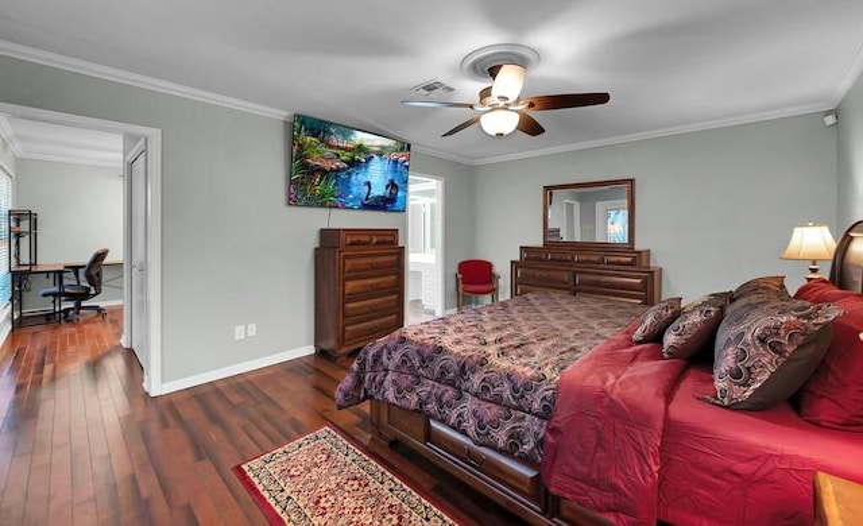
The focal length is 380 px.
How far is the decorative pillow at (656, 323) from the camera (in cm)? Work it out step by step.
Endpoints: (676, 297), (636, 343)
Physical span: about 31.4 cm
Span in pixels = sqrt((676 - 636)^2 + (343 - 297)^2) = 61 px
Distance = focal length * physical span / span in pixels = 380 * 31.4 / 61 = 195.6 cm
